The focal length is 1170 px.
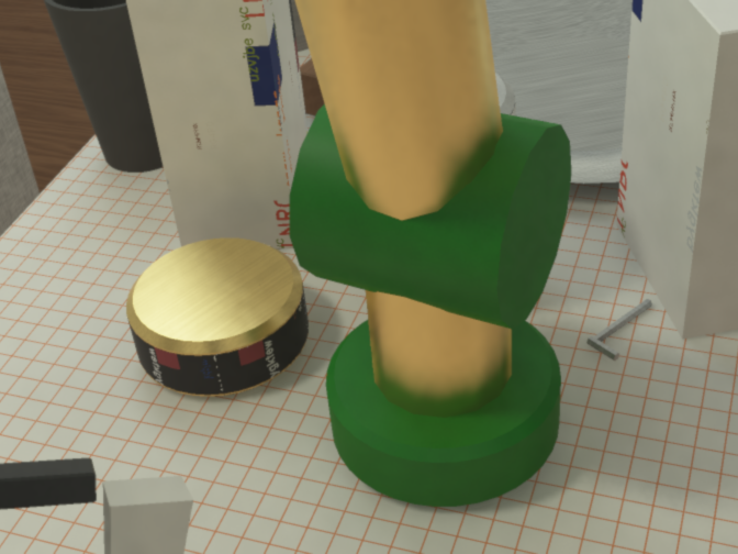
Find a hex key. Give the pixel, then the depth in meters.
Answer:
(614, 328), 0.560 meters

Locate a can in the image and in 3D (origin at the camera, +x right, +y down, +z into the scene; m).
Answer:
(217,317), at (-0.070, 0.019, 0.540)

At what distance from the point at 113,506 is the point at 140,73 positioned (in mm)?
469

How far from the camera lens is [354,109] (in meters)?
0.377

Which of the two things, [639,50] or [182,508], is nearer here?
[182,508]

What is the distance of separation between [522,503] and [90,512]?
0.183m

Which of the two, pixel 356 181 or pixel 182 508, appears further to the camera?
pixel 356 181

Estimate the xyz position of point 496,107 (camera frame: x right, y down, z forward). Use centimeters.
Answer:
(4.4, -5.8, 40.2)

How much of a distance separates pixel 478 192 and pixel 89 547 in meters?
0.225

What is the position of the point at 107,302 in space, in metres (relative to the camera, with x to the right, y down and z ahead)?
(-0.137, 0.013, 0.610)

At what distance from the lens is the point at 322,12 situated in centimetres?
34.8

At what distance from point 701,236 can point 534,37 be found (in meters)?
0.306

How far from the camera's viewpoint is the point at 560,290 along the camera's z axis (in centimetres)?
59.0

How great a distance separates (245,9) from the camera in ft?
1.787

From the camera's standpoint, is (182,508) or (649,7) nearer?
(182,508)

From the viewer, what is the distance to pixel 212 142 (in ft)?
1.941

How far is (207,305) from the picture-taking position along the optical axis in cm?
54.7

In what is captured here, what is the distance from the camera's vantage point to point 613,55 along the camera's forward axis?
761mm

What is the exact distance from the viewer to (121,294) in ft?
2.016
